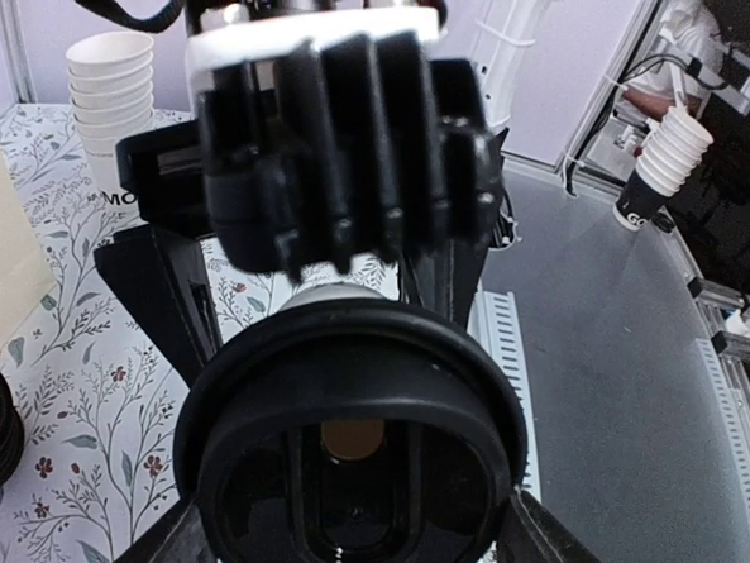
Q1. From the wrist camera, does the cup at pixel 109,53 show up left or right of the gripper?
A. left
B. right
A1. A

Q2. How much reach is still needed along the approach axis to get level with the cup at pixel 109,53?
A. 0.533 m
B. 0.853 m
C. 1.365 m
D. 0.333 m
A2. D

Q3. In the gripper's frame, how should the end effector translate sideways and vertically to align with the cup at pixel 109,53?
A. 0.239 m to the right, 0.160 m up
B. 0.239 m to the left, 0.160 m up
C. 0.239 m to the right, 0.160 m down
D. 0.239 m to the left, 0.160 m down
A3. B

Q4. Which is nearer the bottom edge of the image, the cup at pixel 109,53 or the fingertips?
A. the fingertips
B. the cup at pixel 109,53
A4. A

